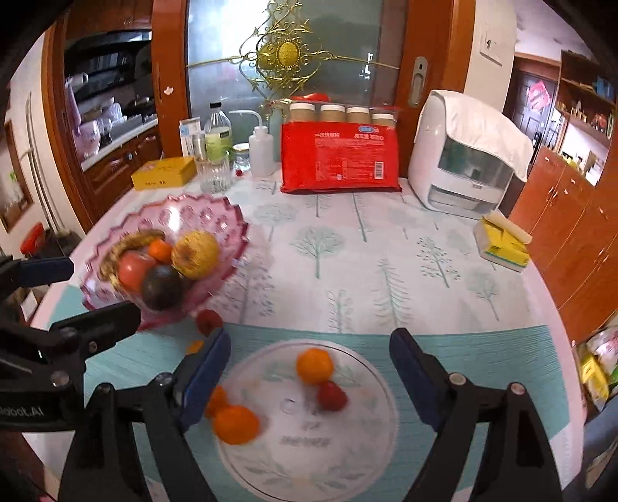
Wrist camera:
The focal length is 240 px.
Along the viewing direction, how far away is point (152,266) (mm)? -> 283 mm
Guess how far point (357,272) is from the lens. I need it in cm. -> 36.6 cm
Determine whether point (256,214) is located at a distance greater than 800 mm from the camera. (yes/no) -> no
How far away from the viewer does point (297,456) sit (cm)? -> 18.5 cm
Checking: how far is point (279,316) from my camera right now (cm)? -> 30.4 cm
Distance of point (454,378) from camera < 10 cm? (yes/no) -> yes
